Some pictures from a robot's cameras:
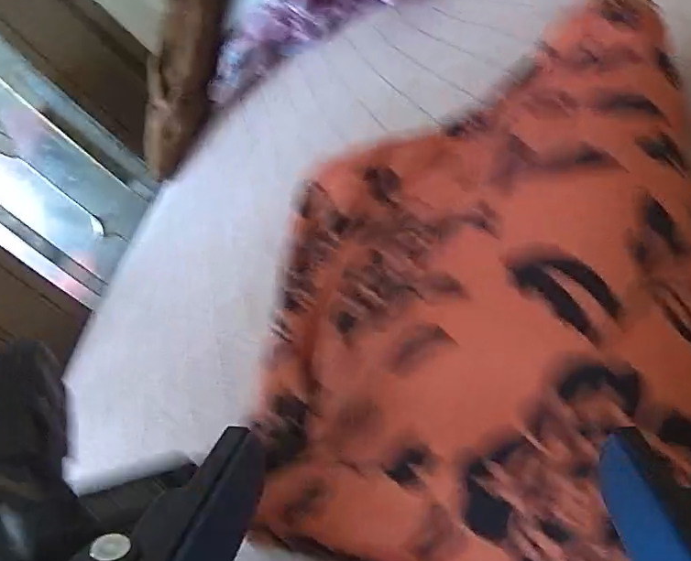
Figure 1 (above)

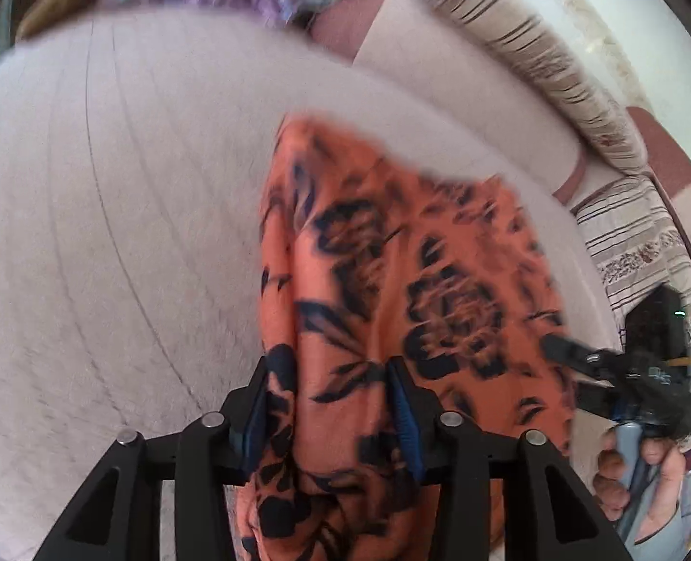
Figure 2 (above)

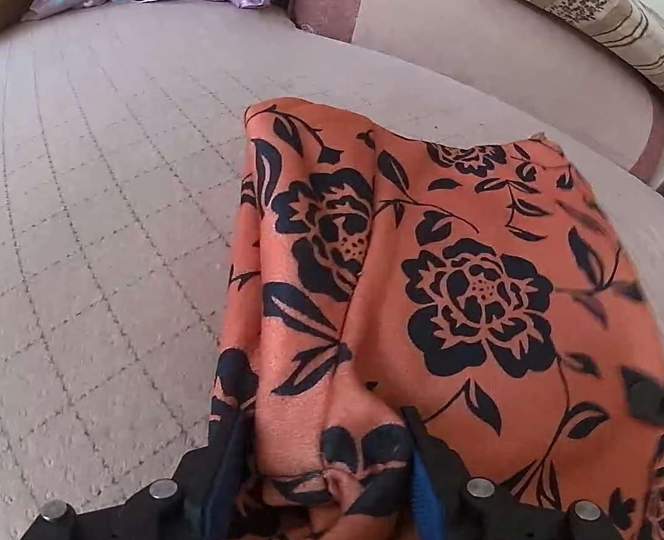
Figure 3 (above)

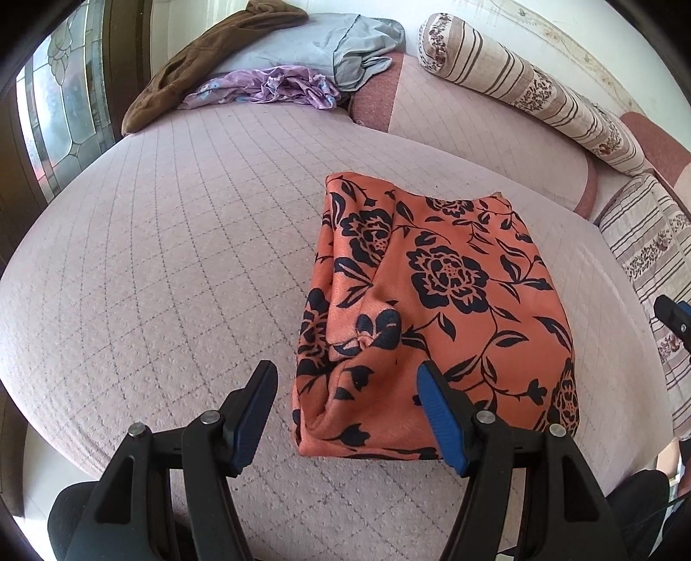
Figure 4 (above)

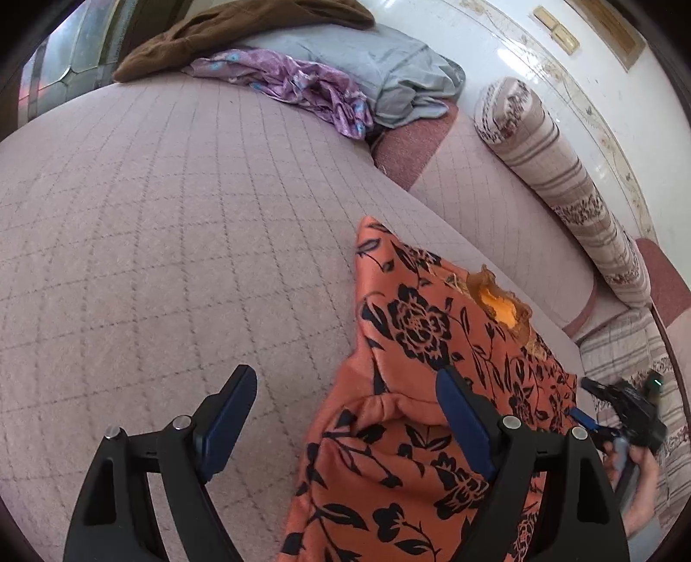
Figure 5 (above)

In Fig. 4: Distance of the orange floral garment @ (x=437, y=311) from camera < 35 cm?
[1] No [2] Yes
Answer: 2
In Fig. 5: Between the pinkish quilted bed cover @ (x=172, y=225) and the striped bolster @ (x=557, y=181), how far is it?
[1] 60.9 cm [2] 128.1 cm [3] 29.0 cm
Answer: 1
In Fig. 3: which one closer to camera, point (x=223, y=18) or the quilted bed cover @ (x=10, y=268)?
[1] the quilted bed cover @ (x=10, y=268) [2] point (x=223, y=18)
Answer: 1
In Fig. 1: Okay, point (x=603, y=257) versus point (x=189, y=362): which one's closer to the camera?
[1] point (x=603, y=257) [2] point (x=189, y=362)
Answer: 1
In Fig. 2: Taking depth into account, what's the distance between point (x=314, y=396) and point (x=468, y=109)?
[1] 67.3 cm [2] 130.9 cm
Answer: 1
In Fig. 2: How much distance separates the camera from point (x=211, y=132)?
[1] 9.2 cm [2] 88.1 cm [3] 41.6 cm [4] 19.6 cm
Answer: 4
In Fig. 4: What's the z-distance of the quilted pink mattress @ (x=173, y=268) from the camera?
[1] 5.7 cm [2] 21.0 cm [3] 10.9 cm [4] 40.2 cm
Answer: 2
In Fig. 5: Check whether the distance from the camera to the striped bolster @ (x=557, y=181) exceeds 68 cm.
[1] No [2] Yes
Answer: 1
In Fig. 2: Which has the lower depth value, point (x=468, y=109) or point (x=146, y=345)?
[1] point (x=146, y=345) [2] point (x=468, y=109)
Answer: 1
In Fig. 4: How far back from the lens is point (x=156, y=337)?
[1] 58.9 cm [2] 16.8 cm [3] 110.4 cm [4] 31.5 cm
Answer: 2
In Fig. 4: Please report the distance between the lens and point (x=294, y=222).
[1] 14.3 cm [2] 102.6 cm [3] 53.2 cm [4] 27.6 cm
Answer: 4
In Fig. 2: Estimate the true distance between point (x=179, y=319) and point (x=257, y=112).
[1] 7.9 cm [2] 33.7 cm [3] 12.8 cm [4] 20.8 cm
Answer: 4
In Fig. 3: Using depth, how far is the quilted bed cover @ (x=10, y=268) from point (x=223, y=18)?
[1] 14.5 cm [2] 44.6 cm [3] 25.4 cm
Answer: 2
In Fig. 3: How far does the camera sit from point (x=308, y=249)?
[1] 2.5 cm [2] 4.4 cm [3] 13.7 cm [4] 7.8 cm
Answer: 3
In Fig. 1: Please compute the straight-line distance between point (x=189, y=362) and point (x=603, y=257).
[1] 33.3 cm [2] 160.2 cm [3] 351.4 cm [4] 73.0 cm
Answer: 1
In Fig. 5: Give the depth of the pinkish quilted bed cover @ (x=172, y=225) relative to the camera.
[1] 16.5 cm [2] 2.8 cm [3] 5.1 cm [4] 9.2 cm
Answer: 1
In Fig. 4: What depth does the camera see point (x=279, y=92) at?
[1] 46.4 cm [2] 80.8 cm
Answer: 1
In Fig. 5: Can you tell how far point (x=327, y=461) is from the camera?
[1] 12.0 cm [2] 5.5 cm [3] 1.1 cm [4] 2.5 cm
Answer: 1
